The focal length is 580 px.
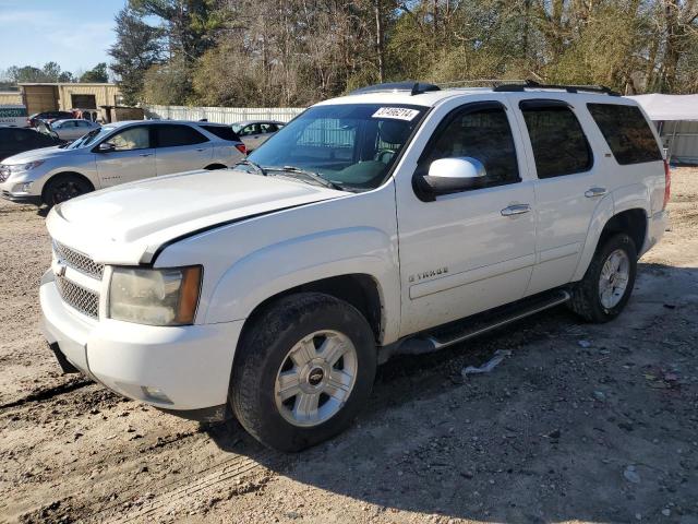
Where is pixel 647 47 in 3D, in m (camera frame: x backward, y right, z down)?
(-22.42, 11.52, -8.27)

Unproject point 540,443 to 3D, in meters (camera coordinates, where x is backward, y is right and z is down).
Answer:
(-3.35, 1.10, 1.05)

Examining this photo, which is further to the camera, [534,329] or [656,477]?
[534,329]

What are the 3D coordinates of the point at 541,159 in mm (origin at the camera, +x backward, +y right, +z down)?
(-4230, 1402, -743)

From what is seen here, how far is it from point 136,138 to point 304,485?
30.8 ft

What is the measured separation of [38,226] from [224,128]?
4002 mm

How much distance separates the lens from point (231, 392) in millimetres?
2920

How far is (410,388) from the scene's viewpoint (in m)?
4.00

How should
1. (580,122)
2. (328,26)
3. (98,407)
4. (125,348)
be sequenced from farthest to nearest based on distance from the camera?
(328,26)
(580,122)
(98,407)
(125,348)

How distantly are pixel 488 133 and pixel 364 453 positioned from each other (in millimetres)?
2254

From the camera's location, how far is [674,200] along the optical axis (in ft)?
42.8

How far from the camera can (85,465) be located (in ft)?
10.3

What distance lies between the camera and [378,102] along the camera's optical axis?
4.05 metres

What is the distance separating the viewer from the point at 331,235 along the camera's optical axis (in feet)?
10.0

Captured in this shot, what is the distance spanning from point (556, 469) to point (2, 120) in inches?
1301

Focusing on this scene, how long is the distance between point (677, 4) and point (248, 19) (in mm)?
23173

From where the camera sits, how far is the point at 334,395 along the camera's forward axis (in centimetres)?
331

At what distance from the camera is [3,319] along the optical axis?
528 cm

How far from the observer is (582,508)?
9.27 feet

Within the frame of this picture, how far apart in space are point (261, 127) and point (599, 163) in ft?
49.1

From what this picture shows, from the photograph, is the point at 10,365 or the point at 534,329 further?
the point at 534,329

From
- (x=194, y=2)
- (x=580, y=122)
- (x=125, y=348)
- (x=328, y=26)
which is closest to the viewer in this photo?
(x=125, y=348)

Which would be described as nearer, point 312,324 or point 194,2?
point 312,324
